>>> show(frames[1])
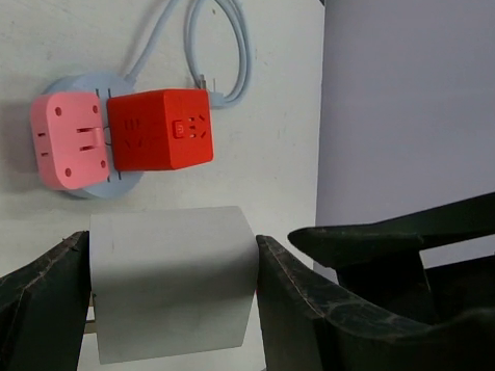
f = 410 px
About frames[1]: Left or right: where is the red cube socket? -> left
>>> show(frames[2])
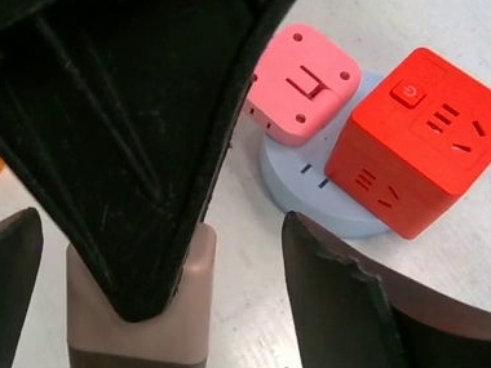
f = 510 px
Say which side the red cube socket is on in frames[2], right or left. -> right
